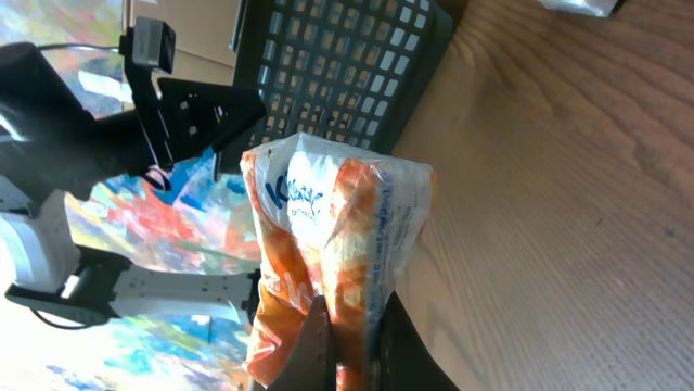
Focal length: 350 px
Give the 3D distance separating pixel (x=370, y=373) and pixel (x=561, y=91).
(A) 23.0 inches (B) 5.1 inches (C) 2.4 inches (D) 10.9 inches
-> D
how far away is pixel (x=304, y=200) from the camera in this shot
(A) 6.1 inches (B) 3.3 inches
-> B
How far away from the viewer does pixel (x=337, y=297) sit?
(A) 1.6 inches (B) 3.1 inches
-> B
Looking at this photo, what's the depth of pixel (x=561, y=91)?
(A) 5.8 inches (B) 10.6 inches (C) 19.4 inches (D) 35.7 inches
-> B
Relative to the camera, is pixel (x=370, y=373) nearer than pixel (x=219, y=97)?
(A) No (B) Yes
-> B
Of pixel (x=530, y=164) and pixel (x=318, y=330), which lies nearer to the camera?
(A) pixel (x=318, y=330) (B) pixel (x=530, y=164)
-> A
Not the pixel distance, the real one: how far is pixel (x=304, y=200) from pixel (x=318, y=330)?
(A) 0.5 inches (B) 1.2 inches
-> B
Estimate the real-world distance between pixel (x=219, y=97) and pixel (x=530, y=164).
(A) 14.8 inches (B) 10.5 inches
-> B
